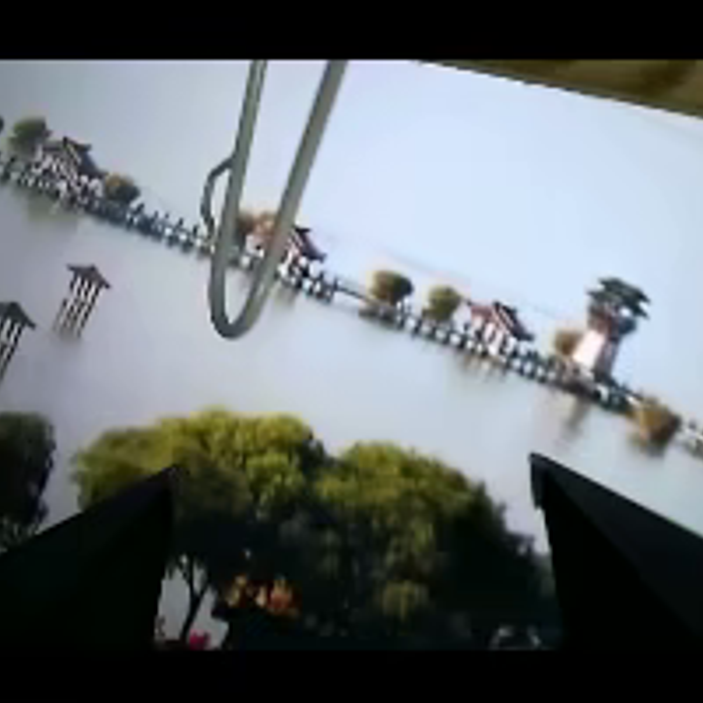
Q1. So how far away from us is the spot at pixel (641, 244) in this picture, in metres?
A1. about 0.316 m

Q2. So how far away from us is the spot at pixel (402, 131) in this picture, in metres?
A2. about 0.332 m

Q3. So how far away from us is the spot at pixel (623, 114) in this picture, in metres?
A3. about 0.317 m

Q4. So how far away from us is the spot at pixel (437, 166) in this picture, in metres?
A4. about 0.329 m

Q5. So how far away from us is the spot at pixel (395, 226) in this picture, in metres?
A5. about 0.330 m

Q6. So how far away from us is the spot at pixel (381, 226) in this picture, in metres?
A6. about 0.331 m

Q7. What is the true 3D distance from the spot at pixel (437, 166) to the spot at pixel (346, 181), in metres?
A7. about 0.036 m

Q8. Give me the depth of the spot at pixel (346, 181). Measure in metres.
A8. about 0.335 m

